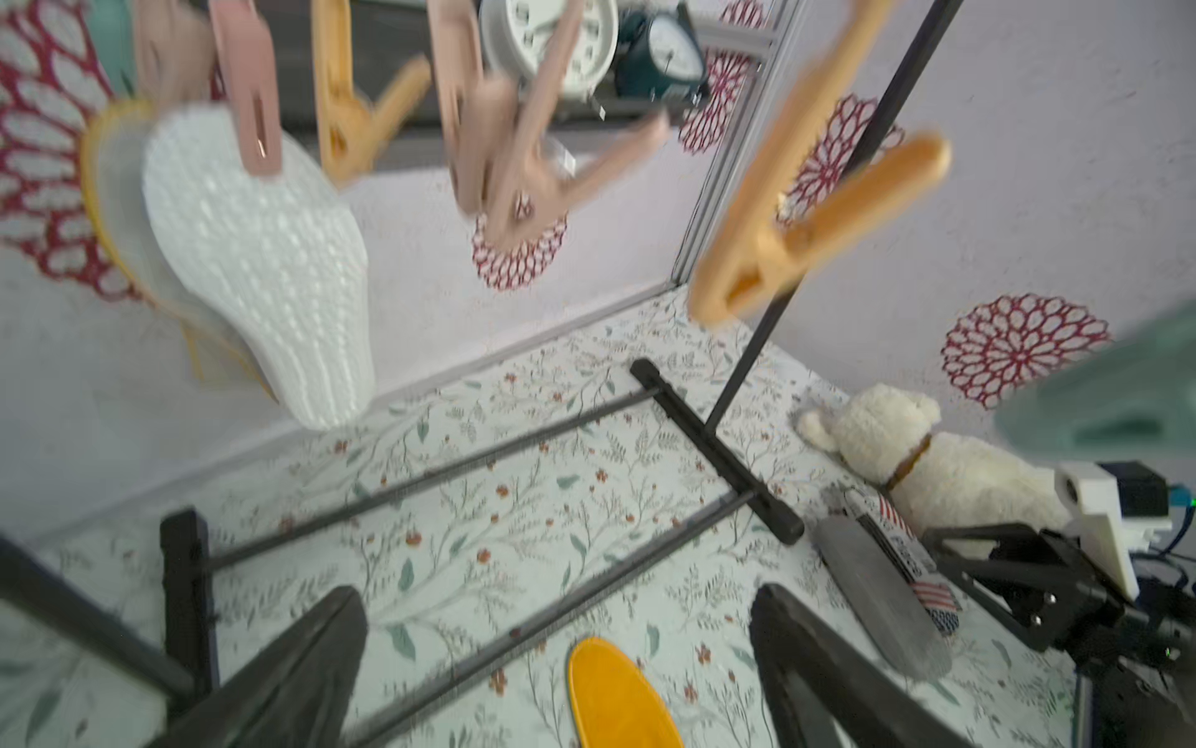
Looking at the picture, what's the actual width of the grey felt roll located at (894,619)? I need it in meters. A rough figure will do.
0.07 m
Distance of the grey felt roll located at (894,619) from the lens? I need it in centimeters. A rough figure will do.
43 cm
